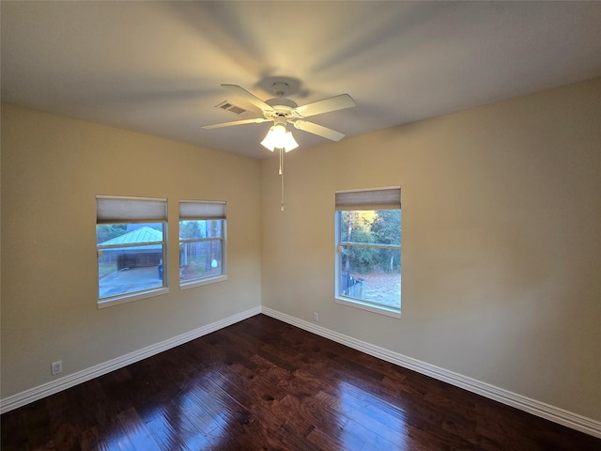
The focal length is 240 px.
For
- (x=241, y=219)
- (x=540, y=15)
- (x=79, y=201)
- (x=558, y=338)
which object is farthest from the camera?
(x=241, y=219)

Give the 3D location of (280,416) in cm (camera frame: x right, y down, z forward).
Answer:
(-17, 158, 203)

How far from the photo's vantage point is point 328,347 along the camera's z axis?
3131mm

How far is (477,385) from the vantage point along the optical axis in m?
2.28

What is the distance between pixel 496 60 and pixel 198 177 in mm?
3230

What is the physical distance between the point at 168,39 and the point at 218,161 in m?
2.25

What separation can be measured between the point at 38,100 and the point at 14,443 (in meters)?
2.63

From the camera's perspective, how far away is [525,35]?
1.35m

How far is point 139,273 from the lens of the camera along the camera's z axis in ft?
9.71

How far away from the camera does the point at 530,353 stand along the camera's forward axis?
2051mm

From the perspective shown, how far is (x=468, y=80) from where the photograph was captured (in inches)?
71.1

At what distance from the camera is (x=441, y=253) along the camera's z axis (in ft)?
8.13

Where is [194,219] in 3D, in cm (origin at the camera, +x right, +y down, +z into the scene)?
(-146, -8, 338)

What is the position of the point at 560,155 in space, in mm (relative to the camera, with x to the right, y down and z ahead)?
(2025, -546, 1910)

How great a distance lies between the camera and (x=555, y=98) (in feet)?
6.29

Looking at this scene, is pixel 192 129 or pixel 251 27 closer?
pixel 251 27

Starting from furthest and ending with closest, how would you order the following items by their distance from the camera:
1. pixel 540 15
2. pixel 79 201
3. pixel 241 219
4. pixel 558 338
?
1. pixel 241 219
2. pixel 79 201
3. pixel 558 338
4. pixel 540 15

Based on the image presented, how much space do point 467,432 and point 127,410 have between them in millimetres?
2776

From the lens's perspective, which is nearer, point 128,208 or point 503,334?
point 503,334

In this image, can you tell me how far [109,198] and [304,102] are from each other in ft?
7.57

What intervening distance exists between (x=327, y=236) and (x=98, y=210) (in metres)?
2.64

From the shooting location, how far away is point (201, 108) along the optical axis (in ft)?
7.30
